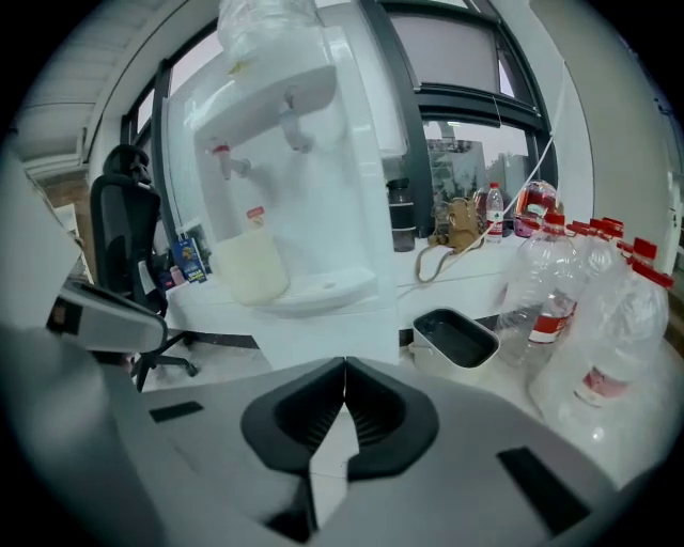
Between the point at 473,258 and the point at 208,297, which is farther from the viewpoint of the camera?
the point at 208,297

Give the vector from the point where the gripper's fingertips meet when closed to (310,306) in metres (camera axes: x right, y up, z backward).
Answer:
(-0.041, 0.017, -0.110)

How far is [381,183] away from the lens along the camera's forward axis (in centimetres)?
16.7

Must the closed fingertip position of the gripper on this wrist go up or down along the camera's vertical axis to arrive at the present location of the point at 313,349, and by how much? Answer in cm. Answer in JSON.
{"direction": "down", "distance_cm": 7.9}

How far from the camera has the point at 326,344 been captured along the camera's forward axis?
0.277m

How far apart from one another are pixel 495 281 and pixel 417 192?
1.417 feet

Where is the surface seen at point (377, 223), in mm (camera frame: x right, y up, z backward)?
(39, 68, -186)

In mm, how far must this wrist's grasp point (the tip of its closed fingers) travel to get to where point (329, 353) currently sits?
200

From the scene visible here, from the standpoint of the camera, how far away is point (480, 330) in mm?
391

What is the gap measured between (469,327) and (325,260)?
50.1 centimetres

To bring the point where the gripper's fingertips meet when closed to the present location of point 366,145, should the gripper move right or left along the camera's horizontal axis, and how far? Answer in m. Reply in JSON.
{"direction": "right", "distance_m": 0.030}

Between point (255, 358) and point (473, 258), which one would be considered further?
point (255, 358)

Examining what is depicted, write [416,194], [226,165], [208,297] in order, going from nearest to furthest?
[226,165] → [416,194] → [208,297]

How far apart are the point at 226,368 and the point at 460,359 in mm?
998

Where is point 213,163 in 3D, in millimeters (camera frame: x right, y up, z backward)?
(-215, 189, -185)

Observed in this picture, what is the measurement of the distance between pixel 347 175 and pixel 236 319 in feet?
2.623

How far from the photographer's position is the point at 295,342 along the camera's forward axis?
0.930 ft

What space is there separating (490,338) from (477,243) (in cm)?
29.5

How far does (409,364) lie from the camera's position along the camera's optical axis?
51.7 cm

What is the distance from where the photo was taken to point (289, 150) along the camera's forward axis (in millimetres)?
180

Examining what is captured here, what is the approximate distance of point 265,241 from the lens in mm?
194

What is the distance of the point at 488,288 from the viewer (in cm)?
47.6

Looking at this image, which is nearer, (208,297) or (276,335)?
(276,335)

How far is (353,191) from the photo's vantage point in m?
0.189

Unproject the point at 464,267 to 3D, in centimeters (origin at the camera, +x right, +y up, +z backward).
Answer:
(39.2, 4.1, -46.3)

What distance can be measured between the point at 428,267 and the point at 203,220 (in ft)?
1.889

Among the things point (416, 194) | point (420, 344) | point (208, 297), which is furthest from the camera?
point (208, 297)
